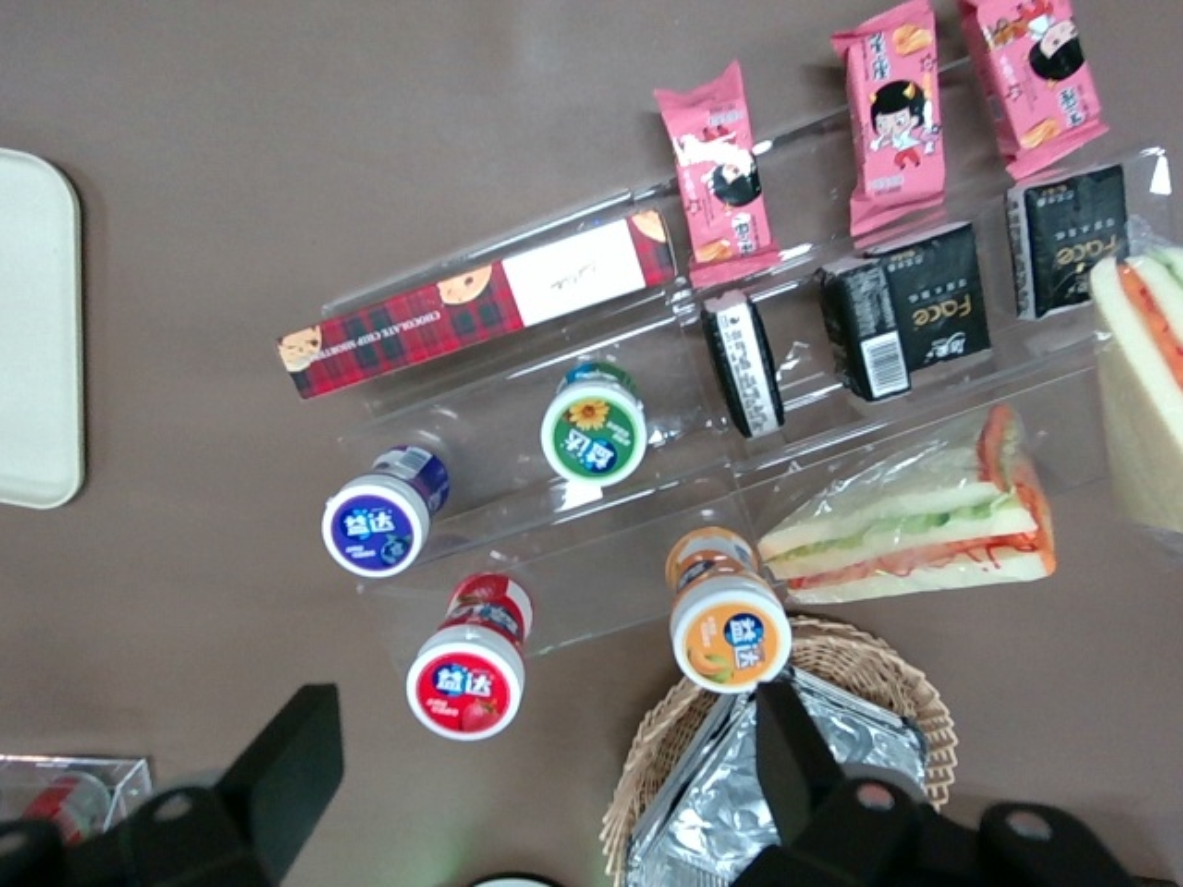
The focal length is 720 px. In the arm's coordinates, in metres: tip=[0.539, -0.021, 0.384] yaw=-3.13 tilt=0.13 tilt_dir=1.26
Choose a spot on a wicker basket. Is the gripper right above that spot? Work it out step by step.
Wicker basket: at (847, 656)
Where the gripper would land: (599, 442)
Offset right in the image ≈ 0.177 m
Offset up in the image ≈ -0.200 m
Image right, in the arm's axes = (cos(yaw), sin(yaw)) = (cos(-3.13), sin(-3.13)) = (-1.000, -0.012)
Image up, in the arm's axes = (-sin(yaw), cos(yaw)) = (0.012, -1.000)
Move = offset right × image right + offset up × image up = 0.177 × (-1.000, -0.012) + (-0.200) × (0.012, -1.000) = (-0.179, 0.198) m
Target = tip + move = (0.539, -0.021) + (-0.179, 0.198) = (0.360, 0.177) m
Distance to move = √((-0.179)² + 0.198²) = 0.267 m
Lined up (within 0.02 m)? 0.267 ≥ 0.02, so no
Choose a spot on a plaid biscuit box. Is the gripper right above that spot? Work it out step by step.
Plaid biscuit box: at (621, 257)
Where the gripper would land: (599, 442)
Offset right in the image ≈ 0.012 m
Offset up in the image ≈ 0.092 m
Image right, in the arm's axes = (cos(yaw), sin(yaw)) = (cos(-3.13), sin(-3.13)) = (-1.000, -0.012)
Image up, in the arm's axes = (-sin(yaw), cos(yaw)) = (0.012, -1.000)
Move = offset right × image right + offset up × image up = 0.012 × (-1.000, -0.012) + 0.092 × (0.012, -1.000) = (-0.011, -0.092) m
Target = tip + move = (0.539, -0.021) + (-0.011, -0.092) = (0.528, -0.113) m
Distance to move = √((-0.011)² + (-0.092)²) = 0.093 m
Lined up (within 0.02 m)? 0.093 ≥ 0.02, so no
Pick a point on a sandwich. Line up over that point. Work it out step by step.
Sandwich: at (1135, 291)
Where the gripper would land: (599, 442)
Offset right in the image ≈ 0.257 m
Offset up in the image ≈ 0.073 m
Image right, in the arm's axes = (cos(yaw), sin(yaw)) = (cos(-3.13), sin(-3.13)) = (-1.000, -0.012)
Image up, in the arm's axes = (-sin(yaw), cos(yaw)) = (0.012, -1.000)
Move = offset right × image right + offset up × image up = 0.257 × (-1.000, -0.012) + 0.073 × (0.012, -1.000) = (-0.256, -0.076) m
Target = tip + move = (0.539, -0.021) + (-0.256, -0.076) = (0.283, -0.097) m
Distance to move = √((-0.256)² + (-0.076)²) = 0.267 m
Lined up to begin with (within 0.02 m)? 0.267 ≥ 0.02, so no
